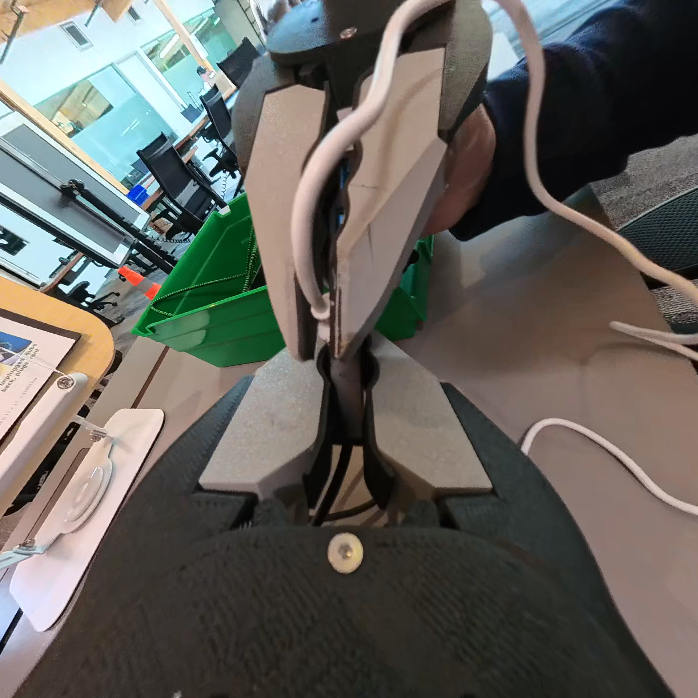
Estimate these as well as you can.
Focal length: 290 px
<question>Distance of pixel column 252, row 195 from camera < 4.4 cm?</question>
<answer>no</answer>
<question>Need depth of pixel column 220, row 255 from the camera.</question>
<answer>I'd say 41.0 cm.</answer>
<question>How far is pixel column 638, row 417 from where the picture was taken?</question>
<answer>14.6 cm.</answer>
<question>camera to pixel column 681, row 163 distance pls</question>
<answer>Somewhere near 103.5 cm.</answer>
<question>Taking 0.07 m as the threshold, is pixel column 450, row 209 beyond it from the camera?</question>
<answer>yes</answer>
